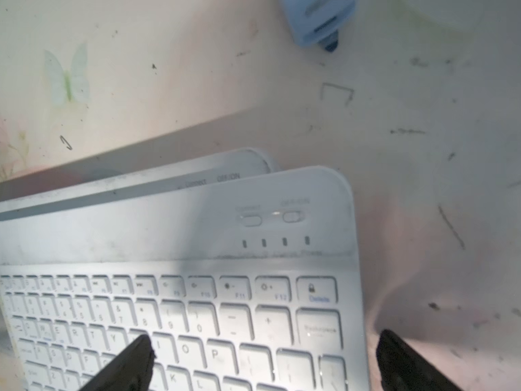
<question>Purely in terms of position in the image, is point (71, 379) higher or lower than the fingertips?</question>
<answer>lower</answer>
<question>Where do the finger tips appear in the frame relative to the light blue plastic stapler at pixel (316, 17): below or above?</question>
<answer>below</answer>
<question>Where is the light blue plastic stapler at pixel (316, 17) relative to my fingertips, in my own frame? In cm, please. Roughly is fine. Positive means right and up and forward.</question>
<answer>2, 11, 3</answer>
